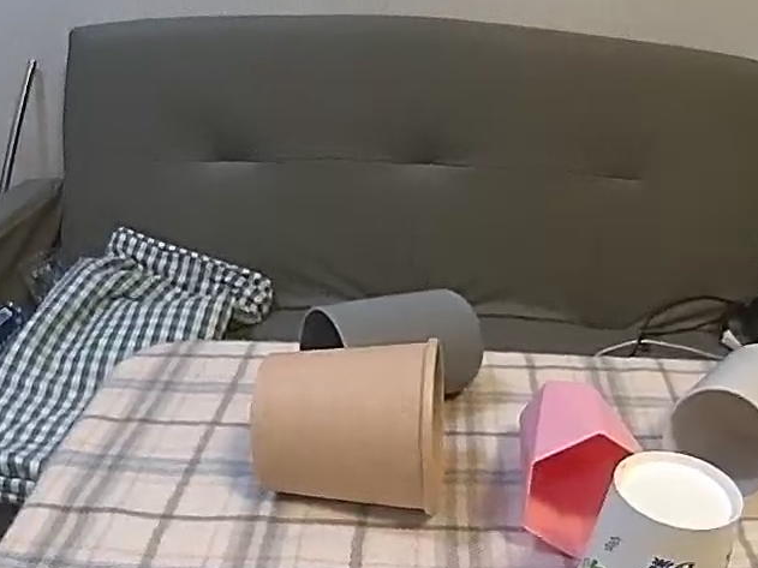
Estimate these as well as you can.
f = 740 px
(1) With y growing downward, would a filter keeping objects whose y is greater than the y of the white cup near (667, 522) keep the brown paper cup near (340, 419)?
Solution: no
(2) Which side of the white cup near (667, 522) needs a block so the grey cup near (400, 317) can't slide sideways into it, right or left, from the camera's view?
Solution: left
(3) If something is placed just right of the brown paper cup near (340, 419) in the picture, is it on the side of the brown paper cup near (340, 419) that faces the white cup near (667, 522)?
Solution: yes
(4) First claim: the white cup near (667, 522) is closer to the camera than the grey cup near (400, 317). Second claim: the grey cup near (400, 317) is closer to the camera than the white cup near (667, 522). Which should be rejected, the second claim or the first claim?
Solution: the second claim
